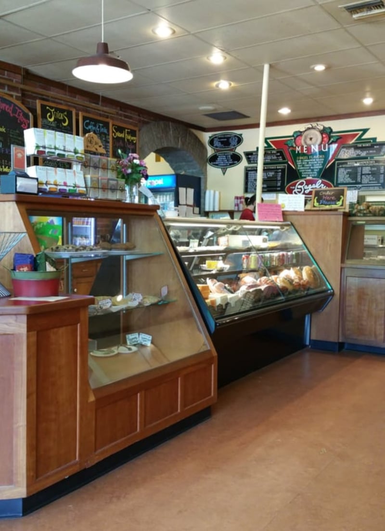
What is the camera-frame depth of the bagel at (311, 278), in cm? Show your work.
Opposite edges: (304, 266), (314, 288)
Actual span parallel to the image plane ≈ 26.4 cm
Span in the image = sqrt((314 - 304)^2 + (288 - 266)^2) = 24 px
Focal length ≈ 520 px
Depth = focal length * actual span / span in the image = 520 * 26.4 / 24 = 572.0 cm
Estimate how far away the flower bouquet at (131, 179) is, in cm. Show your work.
Opposite edges: (130, 153), (134, 202)
Actual span parallel to the image plane ≈ 35.2 cm
Span in the image = sqrt((134 - 130)^2 + (202 - 153)^2) = 49 px
Depth = focal length * actual span / span in the image = 520 * 35.2 / 49 = 373.6 cm
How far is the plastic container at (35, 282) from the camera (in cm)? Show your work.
Opposite edges: (11, 283), (59, 283)
Actual span parallel to the image plane ≈ 23.9 cm
Span in the image = 59 - 11 = 48 px
Depth = focal length * actual span / span in the image = 520 * 23.9 / 48 = 258.9 cm
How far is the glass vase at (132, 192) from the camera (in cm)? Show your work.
Opposite edges: (131, 185), (131, 203)
Actual span parallel to the image plane ≈ 13.1 cm
Span in the image = 203 - 185 = 18 px
Depth = focal length * actual span / span in the image = 520 * 13.1 / 18 = 378.4 cm
